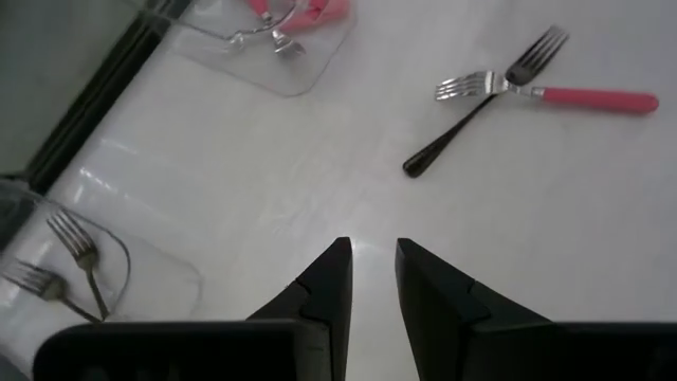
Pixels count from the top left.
- Compared to the thin red handle @ <607, 100>, is the dark fork shaft @ <419, 162> down or up on screen?
- down
- Will moving the gripper forward by 30 cm overshoot the dark fork shaft @ <419, 162> at the fingertips? True or false?
- true
- Seen from the wrist camera, is moving the dark fork shaft @ <419, 162> toward the thin red handle @ <607, 100> a move to the right or to the left?
- right
